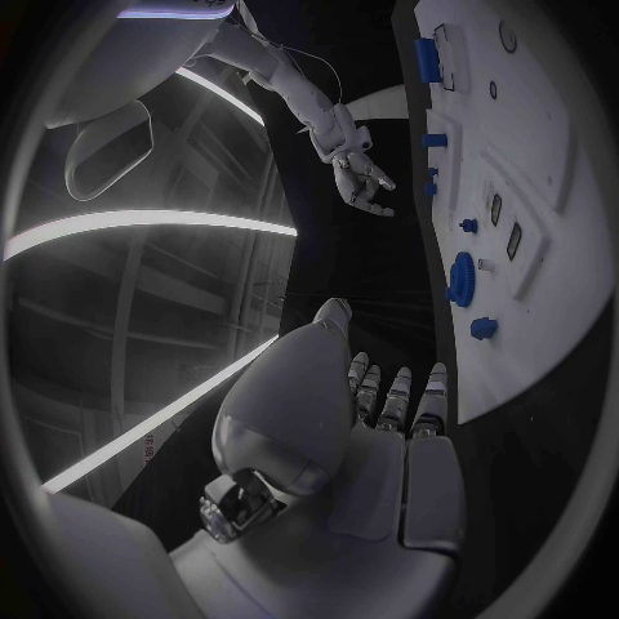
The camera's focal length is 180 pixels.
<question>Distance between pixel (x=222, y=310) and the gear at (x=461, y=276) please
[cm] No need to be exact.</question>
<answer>about 234 centimeters</answer>
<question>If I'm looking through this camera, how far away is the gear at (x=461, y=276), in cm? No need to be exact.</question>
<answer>about 17 centimeters</answer>
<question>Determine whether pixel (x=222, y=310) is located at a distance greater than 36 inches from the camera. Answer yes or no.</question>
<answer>yes</answer>
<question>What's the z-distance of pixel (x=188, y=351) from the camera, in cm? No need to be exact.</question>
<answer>about 204 centimeters</answer>
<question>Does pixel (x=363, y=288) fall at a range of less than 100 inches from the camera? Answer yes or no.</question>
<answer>yes</answer>
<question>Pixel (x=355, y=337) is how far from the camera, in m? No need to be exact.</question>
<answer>about 0.99 meters</answer>
